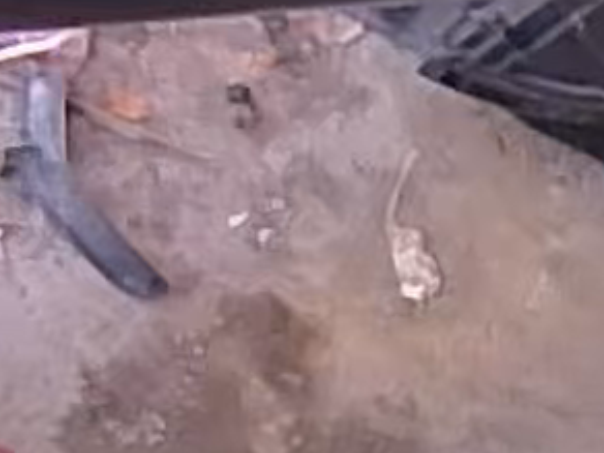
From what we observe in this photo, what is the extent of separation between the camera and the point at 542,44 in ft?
4.835

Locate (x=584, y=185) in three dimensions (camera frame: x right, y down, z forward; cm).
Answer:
(28.4, -4.1, 160.1)

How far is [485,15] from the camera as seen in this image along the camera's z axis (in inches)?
58.76

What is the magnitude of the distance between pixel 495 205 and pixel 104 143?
40.0 cm

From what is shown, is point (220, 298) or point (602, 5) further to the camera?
point (220, 298)

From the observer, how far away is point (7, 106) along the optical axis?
161.5 centimetres

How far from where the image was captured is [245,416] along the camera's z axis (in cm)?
155.9

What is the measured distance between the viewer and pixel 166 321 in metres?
1.576

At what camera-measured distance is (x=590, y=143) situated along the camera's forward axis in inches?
63.50

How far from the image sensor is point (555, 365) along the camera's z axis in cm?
156.7

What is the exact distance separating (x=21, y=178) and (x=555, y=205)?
0.537m

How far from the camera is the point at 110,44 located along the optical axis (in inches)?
64.19

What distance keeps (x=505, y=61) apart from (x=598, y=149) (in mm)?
181

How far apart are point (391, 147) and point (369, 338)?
7.70 inches

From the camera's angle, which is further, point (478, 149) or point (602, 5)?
point (478, 149)

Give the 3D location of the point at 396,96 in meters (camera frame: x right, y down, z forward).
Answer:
(0.096, -0.132, 1.628)

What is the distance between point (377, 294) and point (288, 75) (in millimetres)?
246

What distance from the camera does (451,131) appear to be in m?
1.616

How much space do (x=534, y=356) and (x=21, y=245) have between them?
52.4cm

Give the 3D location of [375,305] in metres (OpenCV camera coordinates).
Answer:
(0.074, 0.079, 1.588)
